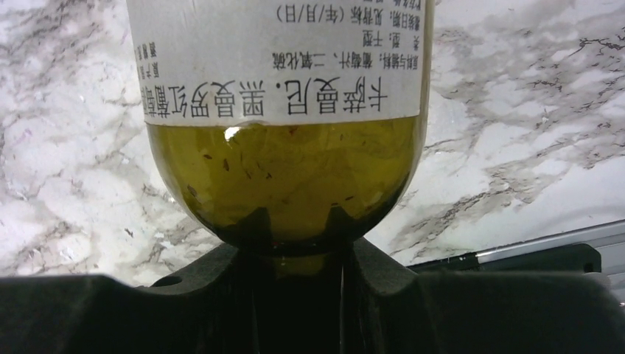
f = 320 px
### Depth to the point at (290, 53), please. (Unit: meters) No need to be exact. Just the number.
0.07

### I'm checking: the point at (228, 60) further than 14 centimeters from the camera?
No

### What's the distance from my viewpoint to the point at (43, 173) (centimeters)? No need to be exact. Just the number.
26

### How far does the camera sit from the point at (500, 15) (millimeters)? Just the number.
198

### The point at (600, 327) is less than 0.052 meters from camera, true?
Yes

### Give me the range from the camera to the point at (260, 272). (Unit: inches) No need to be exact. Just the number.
4

